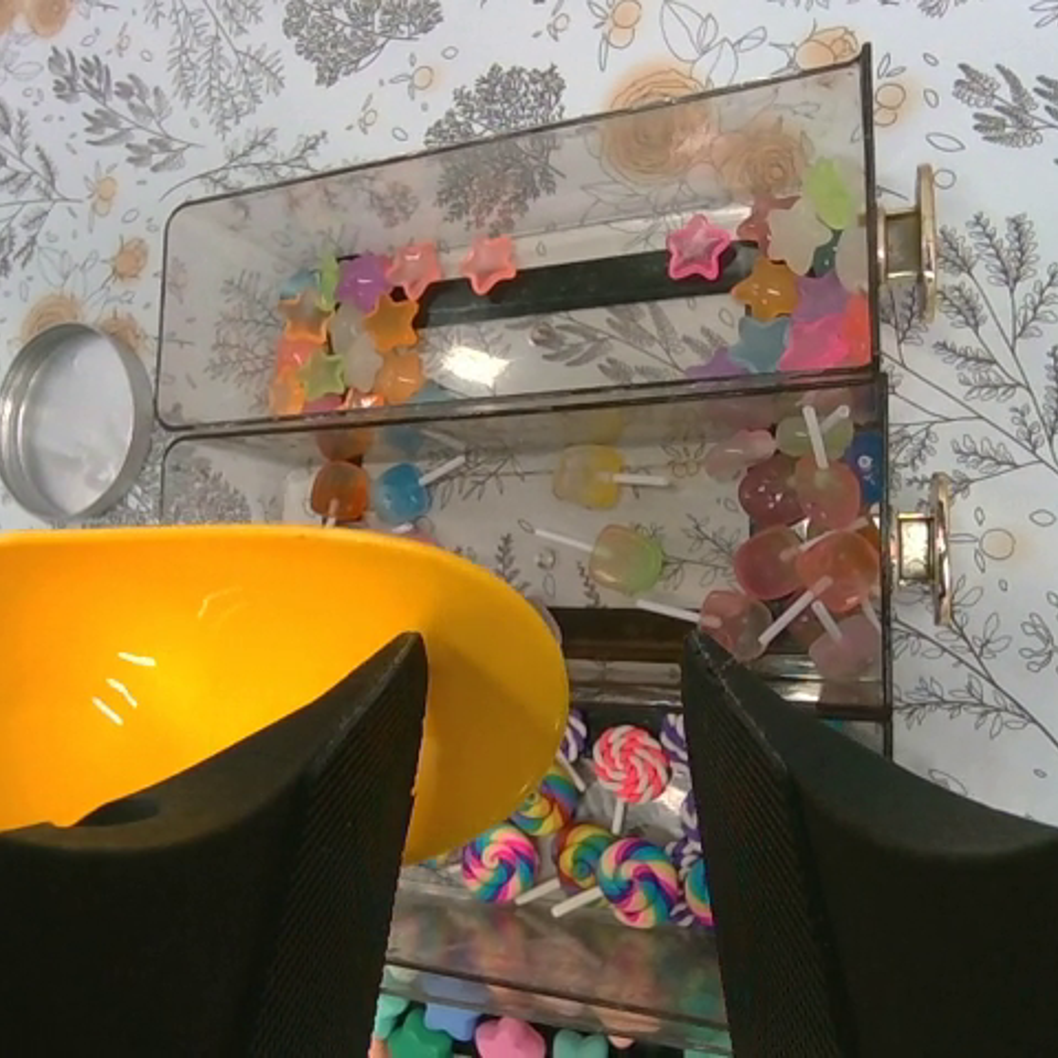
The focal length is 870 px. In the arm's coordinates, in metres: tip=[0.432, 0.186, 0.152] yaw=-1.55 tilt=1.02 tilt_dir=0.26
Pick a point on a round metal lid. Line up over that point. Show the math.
Round metal lid: pixel (71, 424)
Where the gripper would land: (552, 650)
Error right in the image ≈ -0.286 m
Error up in the image ≈ 0.094 m
Image right, in the arm's axes = (cos(yaw), sin(yaw)) = (cos(-1.55), sin(-1.55)) = (0.021, -1.000)
Image up, in the arm's axes = (-sin(yaw), cos(yaw)) = (1.000, 0.021)
Move = error right * image right + error up * image up = -0.286 * (0.021, -1.000) + 0.094 * (1.000, 0.021) = (0.088, 0.288) m
Goal = tip + move = (0.432, 0.186) + (0.088, 0.288) = (0.520, 0.474) m
Length of the move = sqrt(0.088^2 + 0.288^2) = 0.301 m
Already lined up (within 0.02 m)? 0.301 >= 0.02, so no
